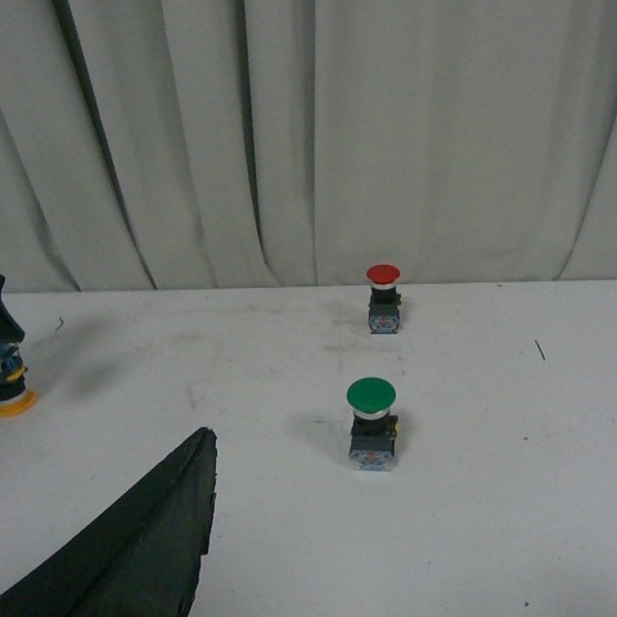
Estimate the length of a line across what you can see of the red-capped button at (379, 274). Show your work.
Actual size: about 3.6 cm
Edge pixels: (366, 274), (399, 274)
Size in pixels = 399 - 366 = 33 px
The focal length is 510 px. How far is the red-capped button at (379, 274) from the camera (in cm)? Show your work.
Distance from the camera = focal length * actual size / size in pixels = 510 * 3.6 / 33 = 55.6 cm
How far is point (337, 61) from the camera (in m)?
0.53
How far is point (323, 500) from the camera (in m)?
0.40
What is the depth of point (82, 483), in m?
0.42
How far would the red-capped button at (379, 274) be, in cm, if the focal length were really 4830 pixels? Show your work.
Distance from the camera = focal length * actual size / size in pixels = 4830 * 3.6 / 33 = 526.9 cm
